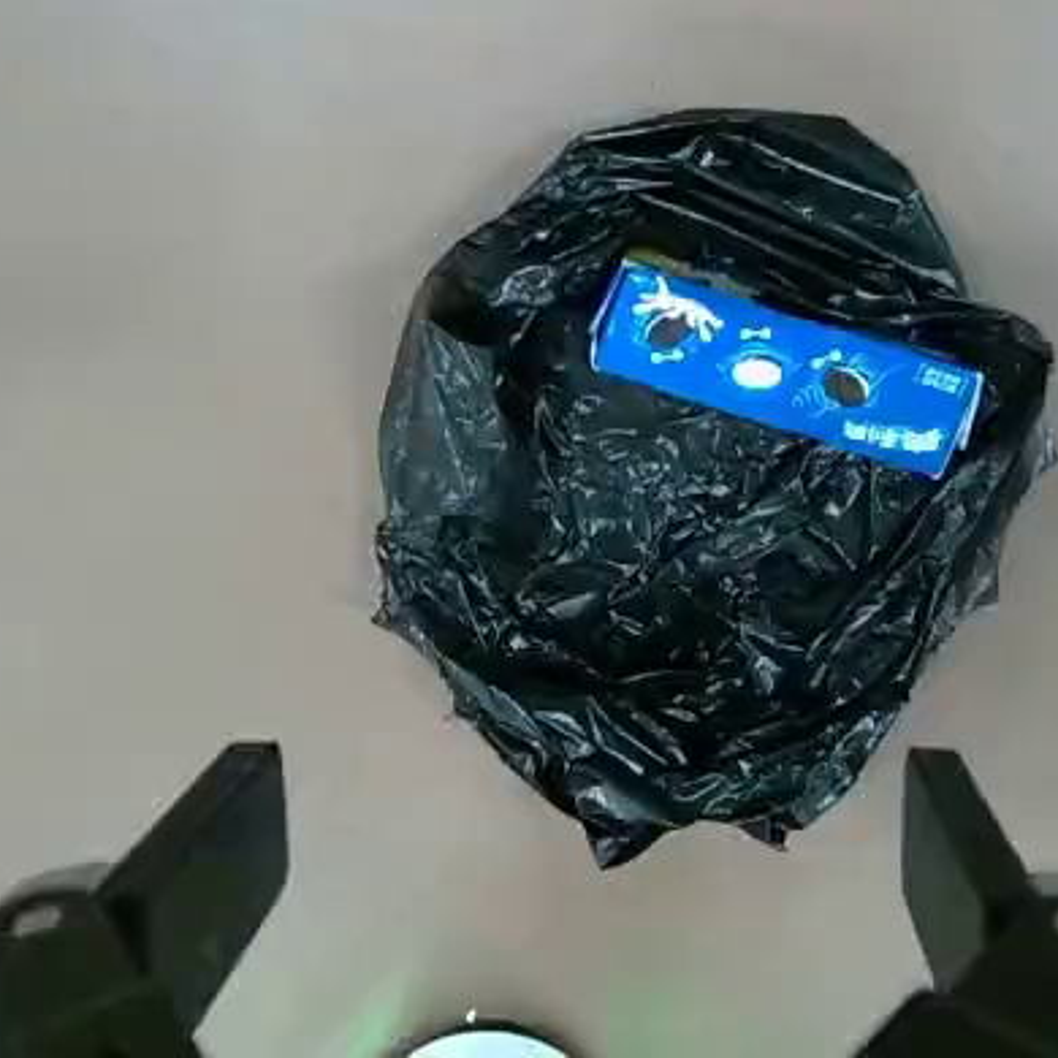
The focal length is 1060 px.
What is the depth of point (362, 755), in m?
0.62
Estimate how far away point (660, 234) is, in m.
0.50
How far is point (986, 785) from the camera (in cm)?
62.7
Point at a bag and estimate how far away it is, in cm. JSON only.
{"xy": [682, 595], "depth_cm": 57.7}
